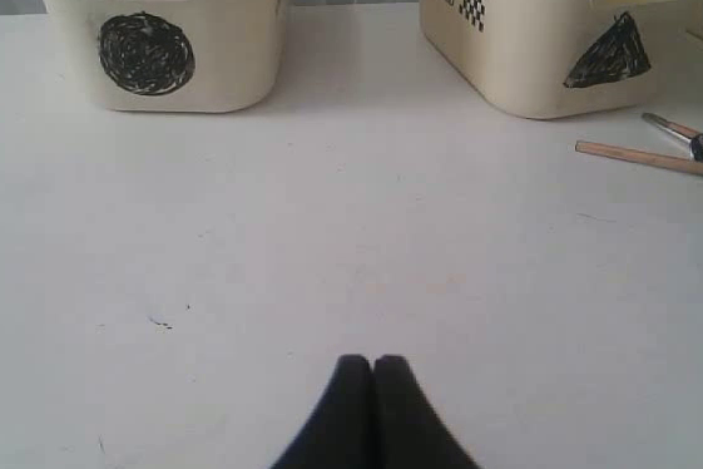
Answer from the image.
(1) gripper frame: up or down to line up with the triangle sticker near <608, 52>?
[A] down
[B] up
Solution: B
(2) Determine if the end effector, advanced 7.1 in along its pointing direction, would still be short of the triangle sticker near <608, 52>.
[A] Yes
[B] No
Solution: A
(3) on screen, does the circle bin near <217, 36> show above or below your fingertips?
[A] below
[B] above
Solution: B
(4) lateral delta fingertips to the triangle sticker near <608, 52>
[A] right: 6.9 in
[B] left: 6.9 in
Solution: A
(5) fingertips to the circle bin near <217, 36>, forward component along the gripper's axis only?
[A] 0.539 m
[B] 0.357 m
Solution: B
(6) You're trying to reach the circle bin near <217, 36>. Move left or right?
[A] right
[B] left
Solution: B
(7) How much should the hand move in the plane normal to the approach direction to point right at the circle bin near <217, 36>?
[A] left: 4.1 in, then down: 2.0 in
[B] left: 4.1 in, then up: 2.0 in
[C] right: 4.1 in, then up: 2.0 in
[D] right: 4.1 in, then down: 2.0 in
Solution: B
